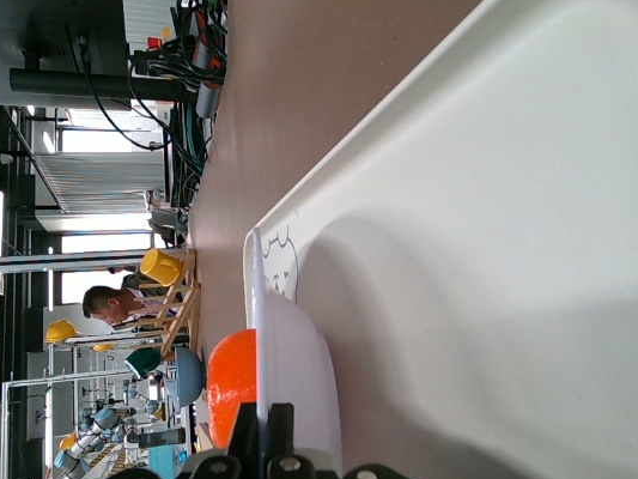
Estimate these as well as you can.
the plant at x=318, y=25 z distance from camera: can't see any plant
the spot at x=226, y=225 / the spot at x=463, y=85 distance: 0.51 metres
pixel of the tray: x=511, y=208
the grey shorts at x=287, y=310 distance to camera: grey shorts not found
